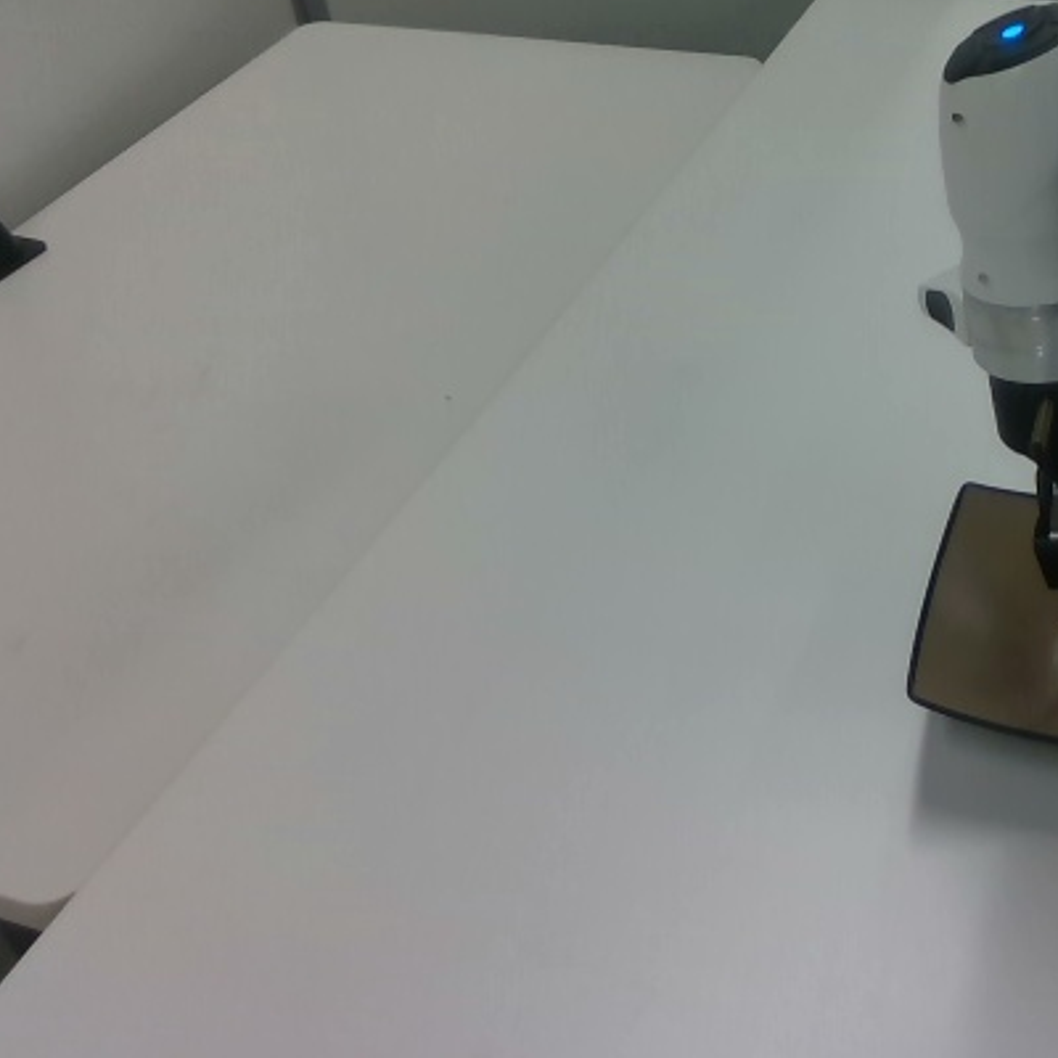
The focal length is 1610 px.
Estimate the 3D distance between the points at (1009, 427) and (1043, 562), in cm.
7.7
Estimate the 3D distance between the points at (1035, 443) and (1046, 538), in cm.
5.2
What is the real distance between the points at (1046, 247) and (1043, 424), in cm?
10.9
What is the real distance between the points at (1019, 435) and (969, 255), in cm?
10.9
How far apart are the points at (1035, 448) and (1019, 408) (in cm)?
2.5
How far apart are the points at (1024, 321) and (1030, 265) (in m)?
0.031
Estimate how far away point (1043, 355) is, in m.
0.831
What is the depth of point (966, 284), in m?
0.842
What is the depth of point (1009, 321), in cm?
82.7
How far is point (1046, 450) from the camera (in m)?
0.873
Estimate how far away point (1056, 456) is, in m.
0.872
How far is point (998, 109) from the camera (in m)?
0.766
